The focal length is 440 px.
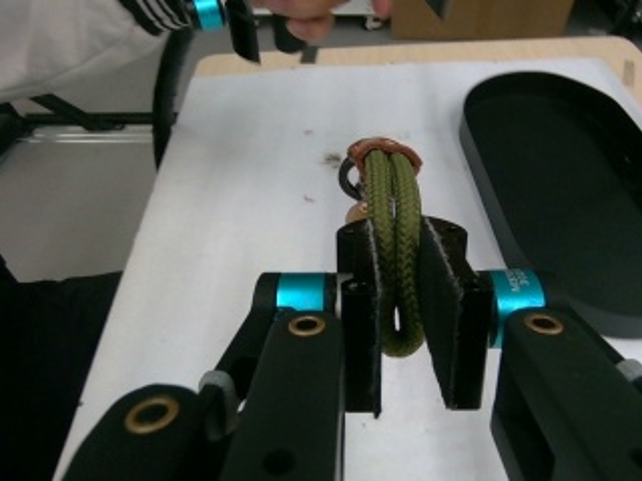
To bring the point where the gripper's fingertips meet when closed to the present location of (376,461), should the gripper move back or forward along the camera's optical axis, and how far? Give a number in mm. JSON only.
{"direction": "forward", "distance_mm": 138}

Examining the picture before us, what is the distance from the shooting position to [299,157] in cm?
43.0

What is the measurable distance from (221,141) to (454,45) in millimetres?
351

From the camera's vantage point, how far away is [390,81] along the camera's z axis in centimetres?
50.7

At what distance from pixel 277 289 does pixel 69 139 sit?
5.782 feet

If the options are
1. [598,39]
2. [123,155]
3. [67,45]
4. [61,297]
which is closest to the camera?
[67,45]

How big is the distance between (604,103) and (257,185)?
0.348m

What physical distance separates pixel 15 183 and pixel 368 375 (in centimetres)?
169.0

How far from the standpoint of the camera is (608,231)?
13.33 inches

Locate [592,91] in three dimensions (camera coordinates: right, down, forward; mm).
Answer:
(274, -151, 418)

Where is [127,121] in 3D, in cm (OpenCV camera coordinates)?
(-68.7, -42.6, 160.1)

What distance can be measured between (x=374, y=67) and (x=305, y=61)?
0.297ft

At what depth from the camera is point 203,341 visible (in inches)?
12.20

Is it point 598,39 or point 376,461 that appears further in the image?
point 598,39

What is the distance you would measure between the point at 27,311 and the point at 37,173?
1175 mm

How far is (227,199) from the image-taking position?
1.309 ft

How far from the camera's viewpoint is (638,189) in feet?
1.189

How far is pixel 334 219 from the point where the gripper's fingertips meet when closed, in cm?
26.4

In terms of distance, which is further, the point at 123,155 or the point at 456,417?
the point at 123,155

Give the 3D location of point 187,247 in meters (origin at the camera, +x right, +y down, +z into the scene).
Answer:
(-0.109, 0.006, 0.367)

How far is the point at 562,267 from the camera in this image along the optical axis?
0.320 metres

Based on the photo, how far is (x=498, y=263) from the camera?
1.077 ft

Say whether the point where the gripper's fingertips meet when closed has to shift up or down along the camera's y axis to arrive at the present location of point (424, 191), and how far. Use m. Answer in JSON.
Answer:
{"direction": "up", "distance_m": 0.053}

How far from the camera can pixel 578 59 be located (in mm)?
515

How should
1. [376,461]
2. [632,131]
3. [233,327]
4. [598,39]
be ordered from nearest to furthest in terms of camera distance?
1. [376,461]
2. [233,327]
3. [632,131]
4. [598,39]

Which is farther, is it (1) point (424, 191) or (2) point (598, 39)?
(2) point (598, 39)

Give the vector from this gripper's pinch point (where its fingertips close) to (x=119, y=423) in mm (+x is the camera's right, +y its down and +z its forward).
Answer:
(-41, 13, -58)
